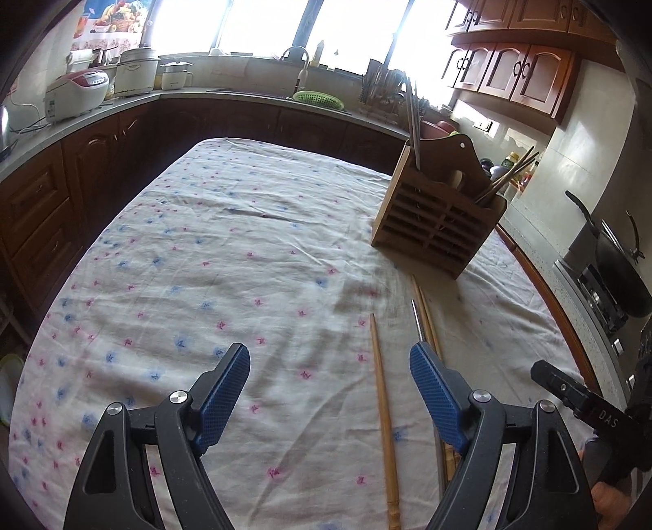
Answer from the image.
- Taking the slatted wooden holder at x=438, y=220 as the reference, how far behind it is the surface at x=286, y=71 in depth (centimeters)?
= 92.0
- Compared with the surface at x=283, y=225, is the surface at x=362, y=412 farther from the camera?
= no
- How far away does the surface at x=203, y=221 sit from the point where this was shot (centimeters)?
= 26.1
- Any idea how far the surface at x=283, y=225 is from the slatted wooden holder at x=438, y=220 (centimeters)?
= 19.1
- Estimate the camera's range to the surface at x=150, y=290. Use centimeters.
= 17.8
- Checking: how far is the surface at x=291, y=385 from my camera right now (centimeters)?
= 16.4
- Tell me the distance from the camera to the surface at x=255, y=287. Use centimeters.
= 21.8
